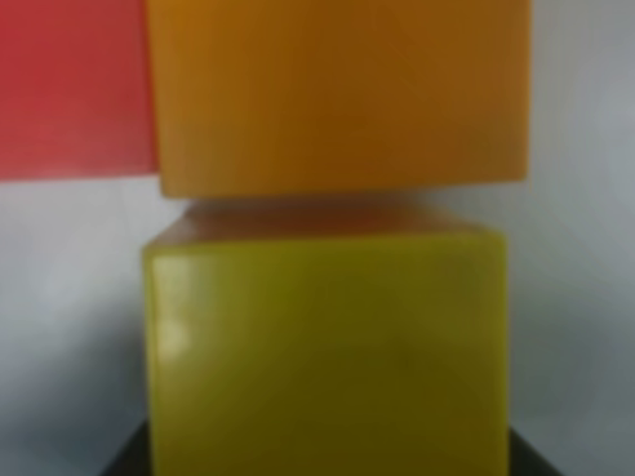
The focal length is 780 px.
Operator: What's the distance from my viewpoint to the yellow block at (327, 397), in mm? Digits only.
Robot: 86
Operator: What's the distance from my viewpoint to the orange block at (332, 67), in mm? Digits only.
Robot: 83
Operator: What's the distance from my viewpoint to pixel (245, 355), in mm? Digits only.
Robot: 84
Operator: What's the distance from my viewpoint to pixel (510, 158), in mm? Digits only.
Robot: 87
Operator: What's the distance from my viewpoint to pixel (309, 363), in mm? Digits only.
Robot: 85
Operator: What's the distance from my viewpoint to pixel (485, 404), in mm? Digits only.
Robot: 86
